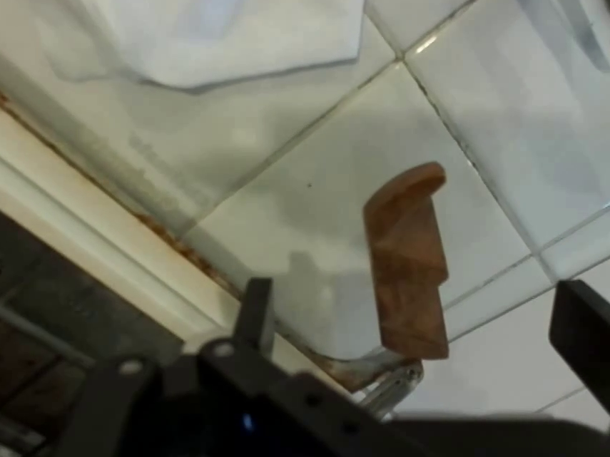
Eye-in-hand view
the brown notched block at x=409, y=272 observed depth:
6.5 in
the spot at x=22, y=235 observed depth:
7.2 in
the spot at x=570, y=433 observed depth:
3.5 in
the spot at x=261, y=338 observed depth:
5.0 in
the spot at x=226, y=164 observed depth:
7.8 in
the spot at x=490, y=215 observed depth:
8.7 in
